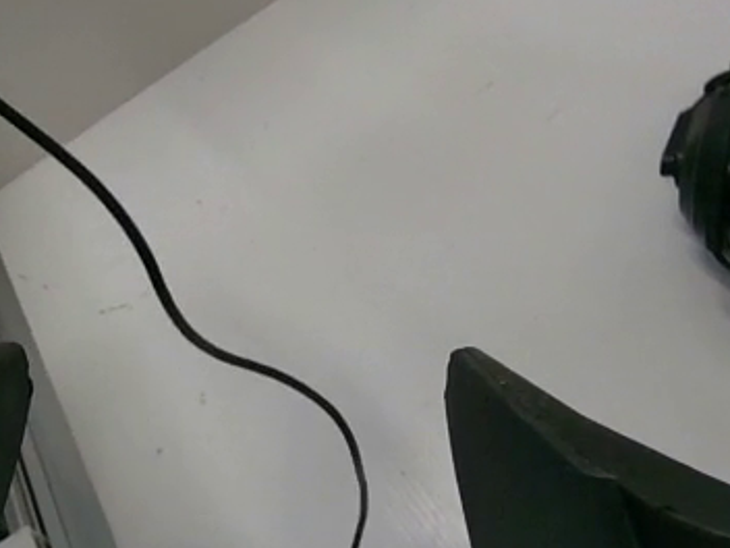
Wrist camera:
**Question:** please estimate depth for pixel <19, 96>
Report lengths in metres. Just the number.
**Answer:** 0.718

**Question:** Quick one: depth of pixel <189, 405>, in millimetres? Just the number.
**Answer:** 490

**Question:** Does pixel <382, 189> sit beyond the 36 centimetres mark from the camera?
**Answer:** Yes

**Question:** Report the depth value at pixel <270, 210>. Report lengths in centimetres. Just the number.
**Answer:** 58.9

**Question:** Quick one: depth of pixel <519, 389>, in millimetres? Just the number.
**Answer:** 122

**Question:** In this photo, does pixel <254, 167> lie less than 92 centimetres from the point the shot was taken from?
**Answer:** Yes

